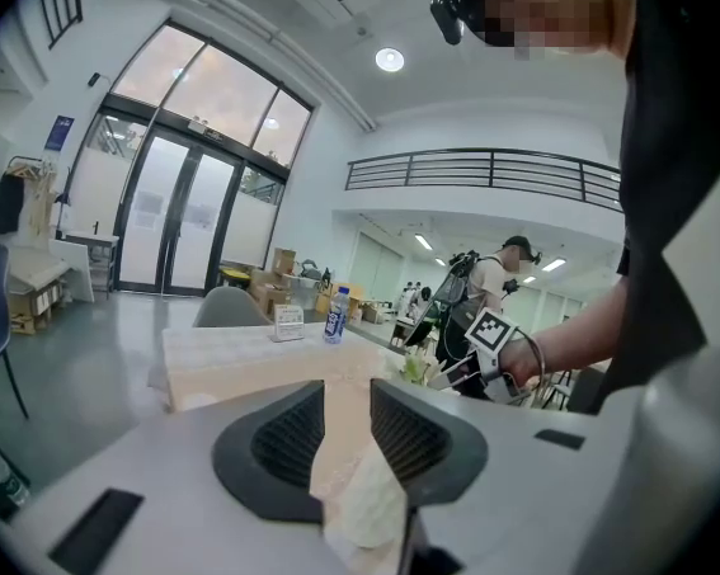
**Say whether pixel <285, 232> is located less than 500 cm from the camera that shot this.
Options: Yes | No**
Yes

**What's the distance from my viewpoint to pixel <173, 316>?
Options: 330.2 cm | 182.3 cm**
182.3 cm

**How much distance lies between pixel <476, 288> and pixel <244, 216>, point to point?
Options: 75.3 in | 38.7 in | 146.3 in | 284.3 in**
146.3 in

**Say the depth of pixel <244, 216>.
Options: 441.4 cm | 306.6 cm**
306.6 cm

